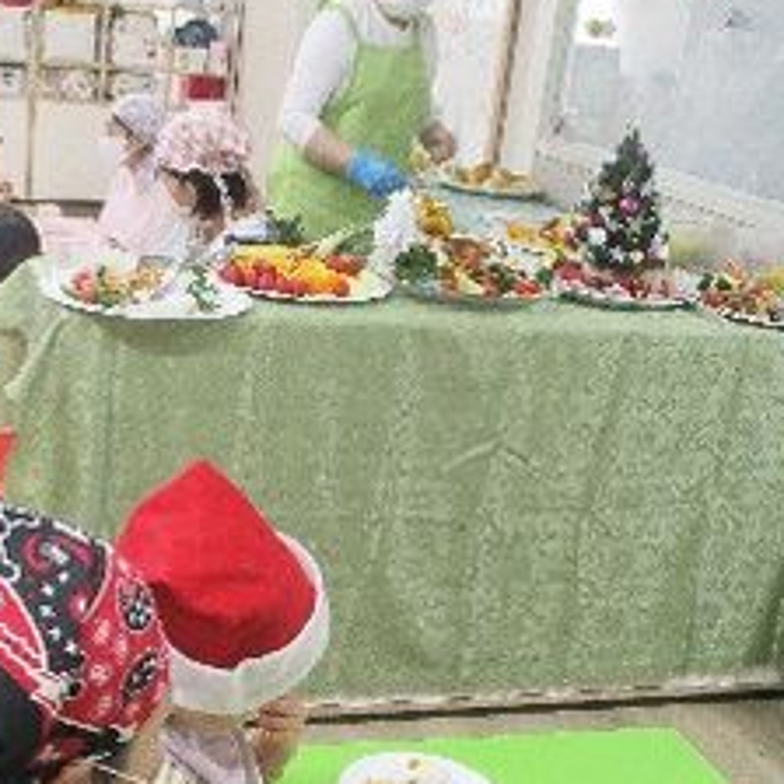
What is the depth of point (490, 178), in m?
4.95
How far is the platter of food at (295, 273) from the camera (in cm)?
343.2
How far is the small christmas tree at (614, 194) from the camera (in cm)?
378.5
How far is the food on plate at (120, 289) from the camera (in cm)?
322.7
